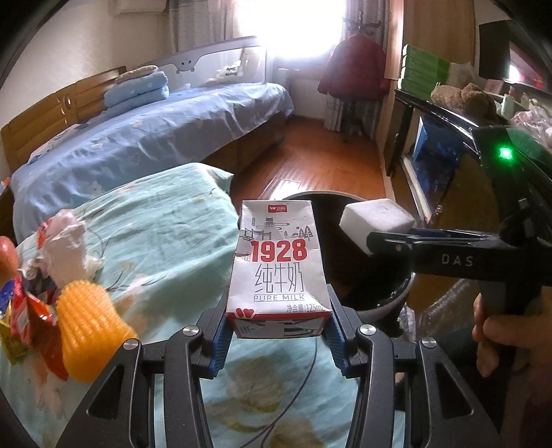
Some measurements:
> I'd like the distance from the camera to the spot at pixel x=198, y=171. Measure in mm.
The spot at pixel x=198, y=171 sits about 313 millimetres away.
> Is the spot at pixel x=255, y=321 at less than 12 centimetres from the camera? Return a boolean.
True
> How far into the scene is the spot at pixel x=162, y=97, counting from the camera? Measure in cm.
Somewhere near 118.9 centimetres.
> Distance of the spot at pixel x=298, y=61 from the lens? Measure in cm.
It's roughly 177.8 centimetres from the lens.
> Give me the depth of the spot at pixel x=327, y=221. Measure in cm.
I'd say 34.0 centimetres.
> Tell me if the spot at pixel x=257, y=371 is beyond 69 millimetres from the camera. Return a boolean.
True
